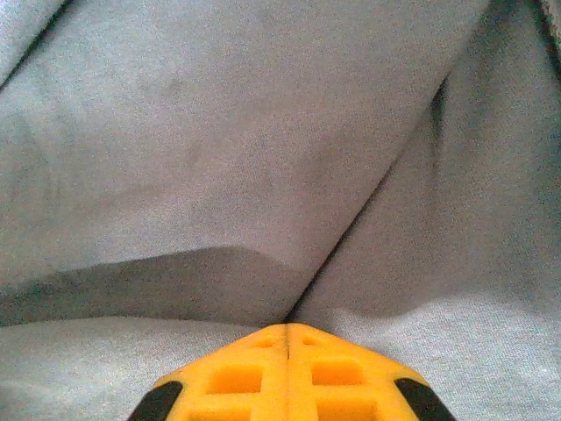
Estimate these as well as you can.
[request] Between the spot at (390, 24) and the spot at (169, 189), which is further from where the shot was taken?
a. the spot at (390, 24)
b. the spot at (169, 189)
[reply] b
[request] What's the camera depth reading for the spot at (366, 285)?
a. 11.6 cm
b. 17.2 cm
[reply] a
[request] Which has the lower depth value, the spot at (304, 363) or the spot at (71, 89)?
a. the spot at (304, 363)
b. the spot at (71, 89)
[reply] a
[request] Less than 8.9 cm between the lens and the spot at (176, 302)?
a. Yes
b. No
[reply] b
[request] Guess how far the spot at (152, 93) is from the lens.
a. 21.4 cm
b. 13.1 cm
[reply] b
